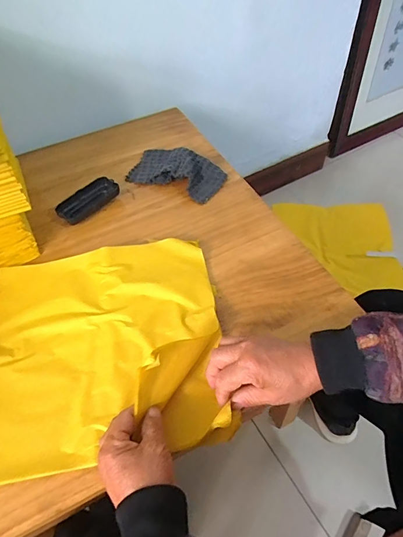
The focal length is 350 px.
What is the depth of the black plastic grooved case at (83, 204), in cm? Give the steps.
Opposite edges: (62, 219), (115, 182)
True size ≈ 11.4 cm
Apparent size = √((115 - 62)² + (219 - 182)²) = 65 px
Depth = focal length · true size / apparent size = 350 · 11.4 / 65 = 61.4 cm
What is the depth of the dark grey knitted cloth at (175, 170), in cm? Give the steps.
Opposite edges: (139, 159), (223, 185)
True size ≈ 16.4 cm
Apparent size = √((223 - 139)² + (185 - 159)²) = 88 px
Depth = focal length · true size / apparent size = 350 · 16.4 / 88 = 65.2 cm
